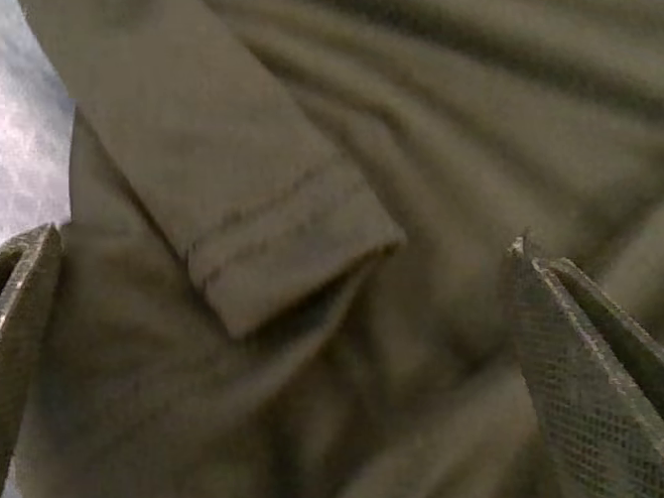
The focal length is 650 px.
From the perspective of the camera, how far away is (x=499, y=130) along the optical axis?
17.4 cm

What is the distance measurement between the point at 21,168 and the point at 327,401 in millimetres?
98

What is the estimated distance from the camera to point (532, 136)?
17.5 cm

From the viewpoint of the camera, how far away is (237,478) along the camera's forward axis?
0.156 metres

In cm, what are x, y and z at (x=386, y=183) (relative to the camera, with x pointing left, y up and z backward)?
(-1.3, 1.7, -16.8)

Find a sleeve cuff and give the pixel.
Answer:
(288, 266)

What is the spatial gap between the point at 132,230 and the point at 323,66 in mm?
65

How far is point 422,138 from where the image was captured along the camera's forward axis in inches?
6.68

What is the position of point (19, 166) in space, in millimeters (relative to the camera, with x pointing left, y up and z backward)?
(80, 22, -156)

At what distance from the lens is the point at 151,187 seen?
13.3cm

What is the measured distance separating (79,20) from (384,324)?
0.357ft

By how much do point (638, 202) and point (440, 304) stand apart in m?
0.055

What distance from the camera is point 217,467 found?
0.154 meters

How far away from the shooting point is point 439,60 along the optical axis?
17.3 cm

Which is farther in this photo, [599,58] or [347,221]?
[599,58]

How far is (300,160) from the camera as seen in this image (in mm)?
125
